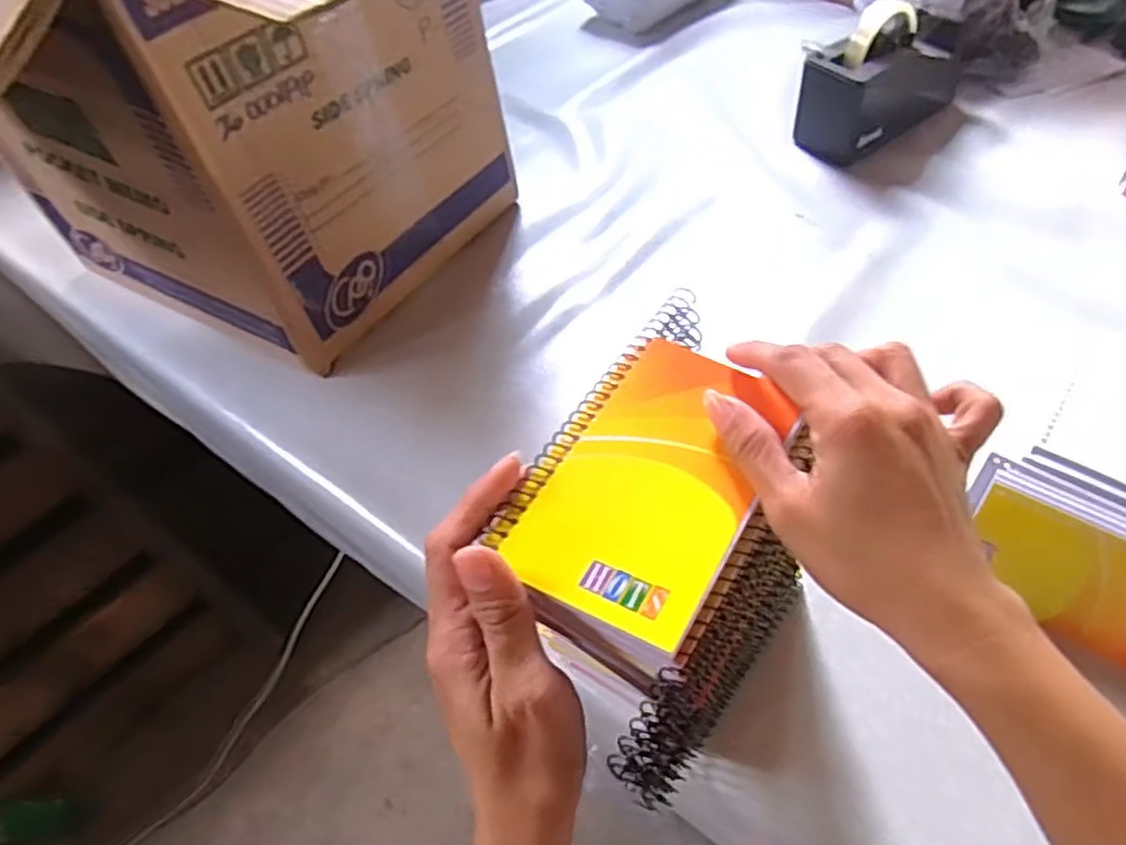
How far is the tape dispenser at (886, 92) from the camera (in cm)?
76.1
